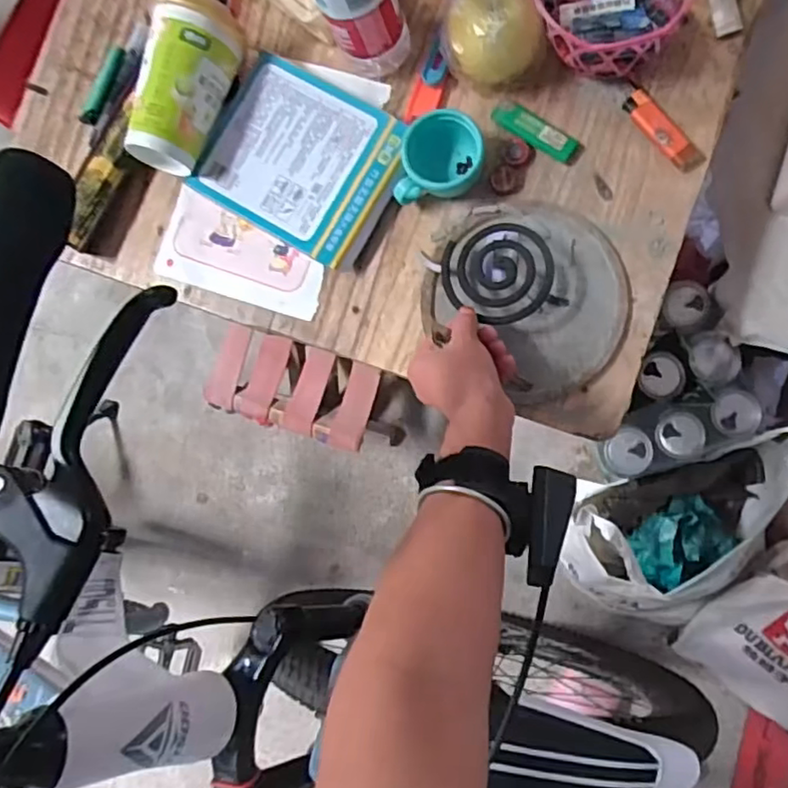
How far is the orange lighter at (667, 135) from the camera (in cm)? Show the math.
Edge pixels: (628, 95), (695, 166)
Real size ≈ 8.5 cm
Apparent size = √((695 − 628)² + (166 − 95)²) = 98 px
Focal length ≈ 640 px
Distance from the camera = focal length × real size ÷ apparent size = 640 × 8.5 ÷ 98 = 55.5 cm
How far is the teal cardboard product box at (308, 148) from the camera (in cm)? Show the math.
Edge pixels: (220, 114), (386, 205)
Real size ≈ 17.0 cm
Apparent size = √((386 − 220)² + (205 − 114)²) = 189 px
Distance from the camera = focal length × real size ÷ apparent size = 640 × 17.0 ÷ 189 = 57.6 cm
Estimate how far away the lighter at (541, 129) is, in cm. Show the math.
Edge pixels: (495, 107), (576, 157)
Real size ≈ 8.4 cm
Apparent size = √((576 − 495)² + (157 − 107)²) = 95 px
Distance from the camera = focal length × real size ÷ apparent size = 640 × 8.4 ÷ 95 = 56.6 cm
